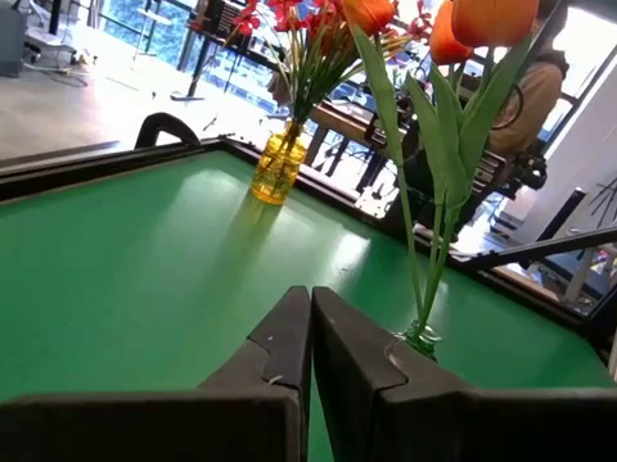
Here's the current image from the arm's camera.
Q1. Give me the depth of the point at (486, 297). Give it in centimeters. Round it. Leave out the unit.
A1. 70

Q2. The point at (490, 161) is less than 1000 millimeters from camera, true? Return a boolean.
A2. True

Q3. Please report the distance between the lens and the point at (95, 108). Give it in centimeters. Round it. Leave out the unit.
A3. 318

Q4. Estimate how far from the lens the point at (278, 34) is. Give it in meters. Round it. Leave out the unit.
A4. 0.55

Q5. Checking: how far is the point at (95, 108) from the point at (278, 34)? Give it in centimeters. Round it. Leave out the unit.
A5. 320

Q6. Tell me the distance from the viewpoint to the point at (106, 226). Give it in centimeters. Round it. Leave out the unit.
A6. 40

